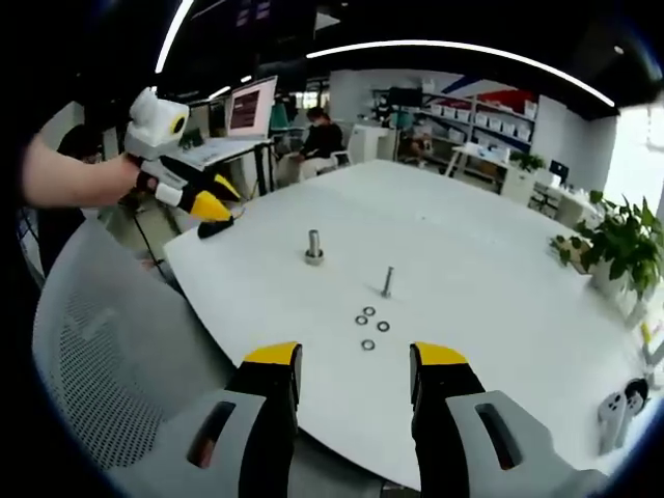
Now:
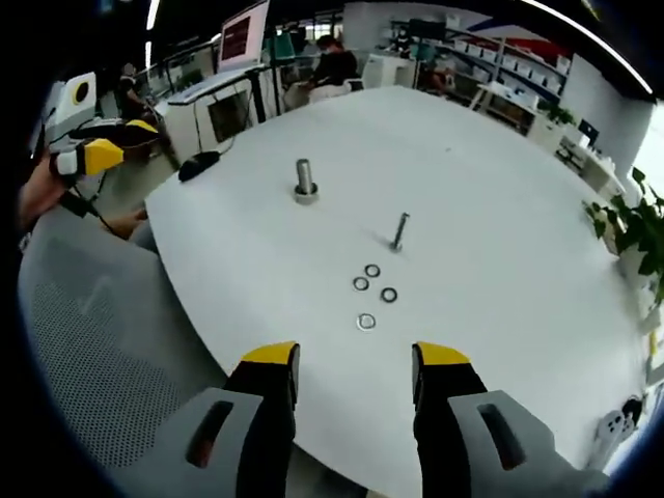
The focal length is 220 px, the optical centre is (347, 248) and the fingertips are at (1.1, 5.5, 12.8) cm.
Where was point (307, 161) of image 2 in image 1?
[316, 231]
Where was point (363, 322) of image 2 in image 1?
[365, 345]
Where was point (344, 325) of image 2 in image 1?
[349, 348]
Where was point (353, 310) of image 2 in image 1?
[356, 338]
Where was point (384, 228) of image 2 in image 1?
[376, 281]
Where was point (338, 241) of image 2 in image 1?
[342, 291]
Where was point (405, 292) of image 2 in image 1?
[396, 324]
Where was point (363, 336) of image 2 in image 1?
[364, 356]
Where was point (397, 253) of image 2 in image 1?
[389, 299]
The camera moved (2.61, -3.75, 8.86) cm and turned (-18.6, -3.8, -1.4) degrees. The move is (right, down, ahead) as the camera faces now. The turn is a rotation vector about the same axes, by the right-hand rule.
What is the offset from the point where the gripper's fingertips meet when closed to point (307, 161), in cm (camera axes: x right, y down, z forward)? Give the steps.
In image 1: (316, 231)
Lens distortion: too large to triangulate
Estimated depth ≈ 27.6 cm
Right of the camera ≈ -5.3 cm
Down from the camera ≈ -11.7 cm
Offset = (right, down, depth) - fingertips = (-5.3, -11.7, 27.6) - (1.1, 5.5, 12.8) = (-6.4, -17.2, 14.8) cm
Between the fingers? no
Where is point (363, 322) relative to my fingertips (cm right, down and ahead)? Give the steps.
In image 1: (365, 345)
Lens distortion: too large to triangulate
Estimated depth ≈ 21.6 cm
Right of the camera ≈ 1.7 cm
Down from the camera ≈ 7.5 cm
Offset = (right, down, depth) - fingertips = (1.7, 7.5, 21.6) - (1.1, 5.5, 12.8) = (0.6, 2.0, 8.8) cm
Between the fingers? no
